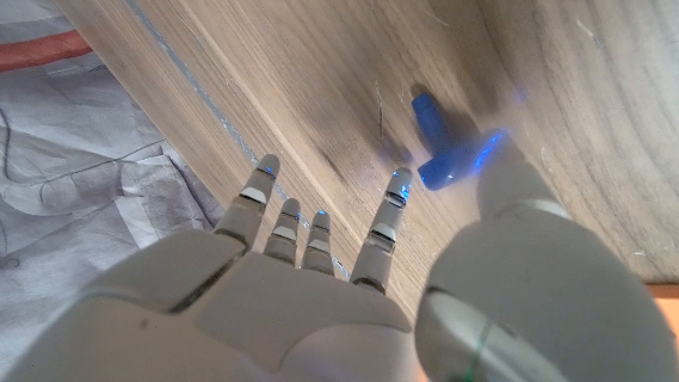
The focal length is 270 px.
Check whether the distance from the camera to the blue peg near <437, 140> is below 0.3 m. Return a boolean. True
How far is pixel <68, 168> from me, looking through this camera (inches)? Somewhere near 17.7 in.
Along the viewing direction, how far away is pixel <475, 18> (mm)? That's 127 mm.
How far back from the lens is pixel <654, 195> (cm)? Estimated at 11.9 cm.
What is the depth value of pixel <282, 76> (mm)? 230 mm from the camera.
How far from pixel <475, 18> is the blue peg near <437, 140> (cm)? Around 5.5 cm, point to point.
